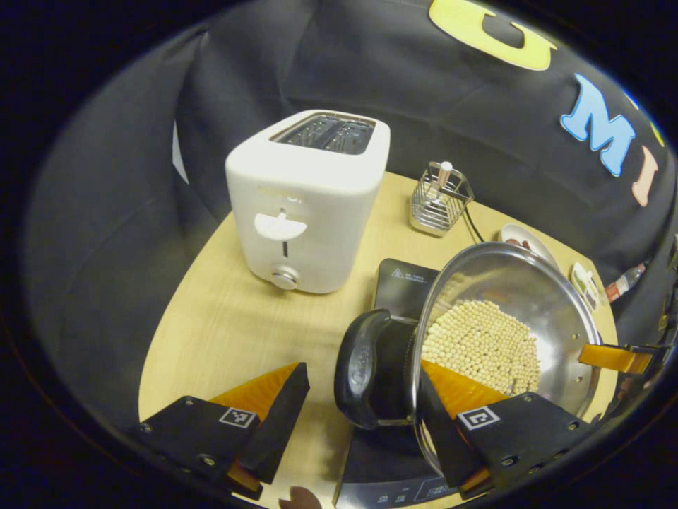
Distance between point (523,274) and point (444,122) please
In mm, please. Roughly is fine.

~427 mm.

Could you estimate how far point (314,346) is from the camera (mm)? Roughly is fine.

~241 mm.

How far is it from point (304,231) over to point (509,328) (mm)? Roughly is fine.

~269 mm.

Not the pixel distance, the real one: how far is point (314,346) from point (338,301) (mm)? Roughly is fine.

~74 mm.

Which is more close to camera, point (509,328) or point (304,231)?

Point (304,231).

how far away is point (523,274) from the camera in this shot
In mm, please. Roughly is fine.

~200 mm.

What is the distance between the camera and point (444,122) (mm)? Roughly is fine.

~397 mm.

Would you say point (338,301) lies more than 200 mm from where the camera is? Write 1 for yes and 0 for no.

1

